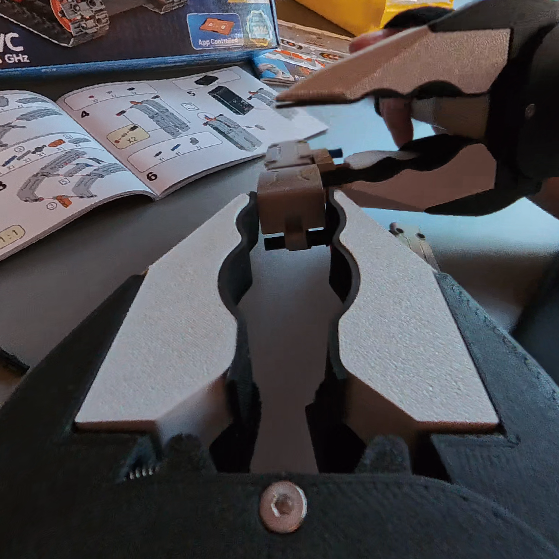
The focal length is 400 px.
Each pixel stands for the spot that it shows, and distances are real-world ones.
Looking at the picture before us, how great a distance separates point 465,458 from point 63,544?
0.178ft

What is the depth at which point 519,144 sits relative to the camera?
0.567 ft

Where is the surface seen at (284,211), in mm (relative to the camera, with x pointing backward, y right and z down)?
(-140, 2, -25)

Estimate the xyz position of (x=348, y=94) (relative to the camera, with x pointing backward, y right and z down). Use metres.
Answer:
(-0.139, 0.026, -0.069)

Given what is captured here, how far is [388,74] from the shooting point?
5.54 inches

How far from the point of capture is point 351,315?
0.275ft

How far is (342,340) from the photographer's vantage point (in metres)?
0.08

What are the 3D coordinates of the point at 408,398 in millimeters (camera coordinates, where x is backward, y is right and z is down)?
(-69, 22, 20)

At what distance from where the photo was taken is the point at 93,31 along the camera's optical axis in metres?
0.27

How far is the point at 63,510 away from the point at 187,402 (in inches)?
0.82

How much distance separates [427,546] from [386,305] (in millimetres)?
44

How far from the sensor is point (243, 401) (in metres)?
0.18

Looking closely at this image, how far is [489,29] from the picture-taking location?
0.480 feet

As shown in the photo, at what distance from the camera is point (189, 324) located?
0.275 ft

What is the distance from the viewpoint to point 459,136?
176mm
